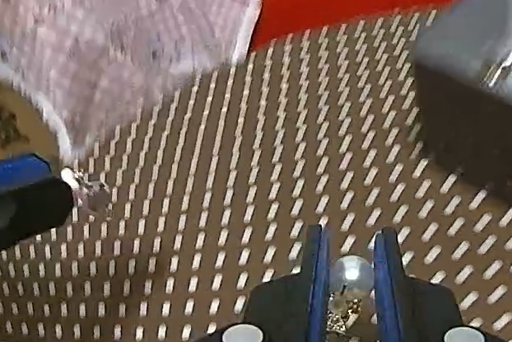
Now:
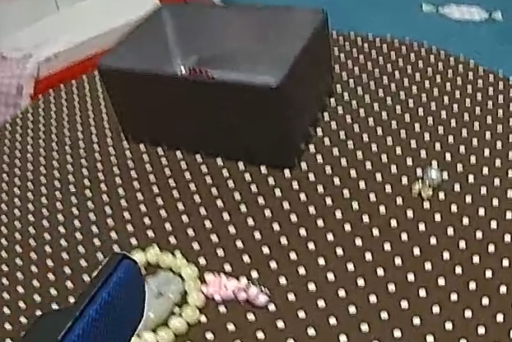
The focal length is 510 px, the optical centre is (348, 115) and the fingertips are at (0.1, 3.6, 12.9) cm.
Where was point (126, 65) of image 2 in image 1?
[457, 70]
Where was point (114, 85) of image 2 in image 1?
[425, 89]
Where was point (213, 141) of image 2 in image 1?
out of view
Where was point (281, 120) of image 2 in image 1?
out of view
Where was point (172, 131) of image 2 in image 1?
[508, 178]
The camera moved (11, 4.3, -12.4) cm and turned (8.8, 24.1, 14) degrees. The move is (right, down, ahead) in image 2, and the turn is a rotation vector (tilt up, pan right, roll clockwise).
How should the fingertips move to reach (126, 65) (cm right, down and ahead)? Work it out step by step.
In image 1: (457, 70)
Lens distortion: too large to triangulate
Depth by eye ≈ 31.2 cm
Right of the camera ≈ -14.6 cm
Down from the camera ≈ -3.3 cm
Offset = (right, down, depth) - fingertips = (-14.6, -3.3, 31.2) - (0.1, 3.6, 12.9) = (-14.7, -6.9, 18.3) cm
Between the fingers? no
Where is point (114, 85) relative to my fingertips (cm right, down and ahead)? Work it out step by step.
In image 1: (425, 89)
Lens distortion: too large to triangulate
Depth by eye ≈ 32.4 cm
Right of the camera ≈ -16.1 cm
Down from the camera ≈ -2.1 cm
Offset = (right, down, depth) - fingertips = (-16.1, -2.1, 32.4) - (0.1, 3.6, 12.9) = (-16.2, -5.7, 19.5) cm
Between the fingers? no
